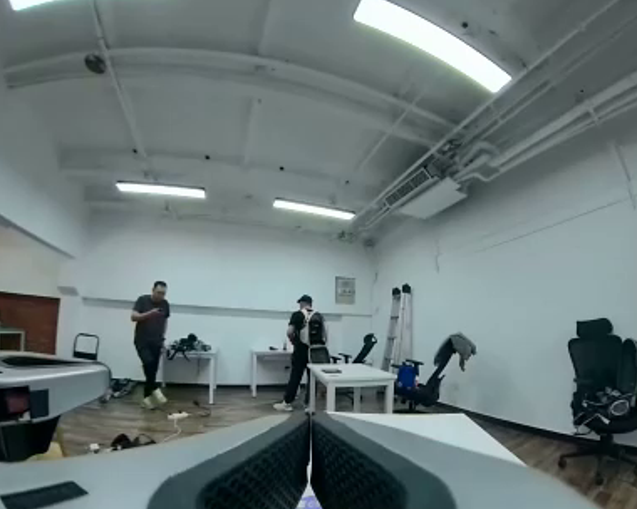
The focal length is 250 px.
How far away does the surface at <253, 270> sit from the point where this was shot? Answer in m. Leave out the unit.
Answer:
4.43
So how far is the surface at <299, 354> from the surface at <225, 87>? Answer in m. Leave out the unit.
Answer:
3.21
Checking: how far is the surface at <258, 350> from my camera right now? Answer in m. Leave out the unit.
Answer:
4.09
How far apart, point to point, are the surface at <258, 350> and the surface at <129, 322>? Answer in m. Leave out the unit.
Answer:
2.25
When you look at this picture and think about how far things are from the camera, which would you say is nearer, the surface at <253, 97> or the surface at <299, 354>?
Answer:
surface at <253, 97>
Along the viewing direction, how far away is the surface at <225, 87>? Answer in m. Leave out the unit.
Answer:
2.20
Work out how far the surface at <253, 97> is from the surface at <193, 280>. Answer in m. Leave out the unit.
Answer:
2.99
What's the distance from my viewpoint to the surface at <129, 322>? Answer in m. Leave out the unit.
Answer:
3.44
